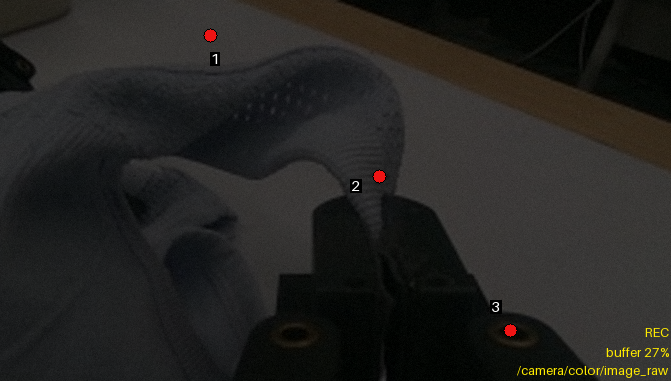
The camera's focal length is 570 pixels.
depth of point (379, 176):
11 centimetres.
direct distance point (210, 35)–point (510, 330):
35 centimetres.
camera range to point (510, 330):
7 centimetres.
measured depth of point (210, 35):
38 centimetres.
